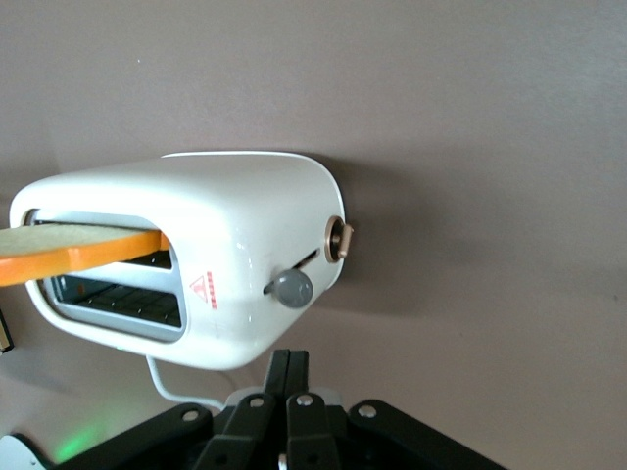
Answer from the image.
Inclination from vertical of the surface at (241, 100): 90°
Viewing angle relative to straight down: 29°
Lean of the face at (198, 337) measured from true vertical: 87°
